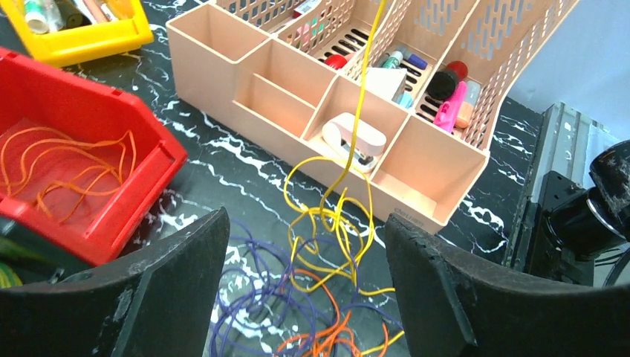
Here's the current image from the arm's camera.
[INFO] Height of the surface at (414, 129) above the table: 76 mm
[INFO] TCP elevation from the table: 148 mm
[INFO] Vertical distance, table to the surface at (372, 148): 62 mm
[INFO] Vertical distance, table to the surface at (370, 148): 61 mm
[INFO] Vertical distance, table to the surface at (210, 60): 77 mm
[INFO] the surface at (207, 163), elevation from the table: 0 mm
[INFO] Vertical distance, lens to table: 278 mm
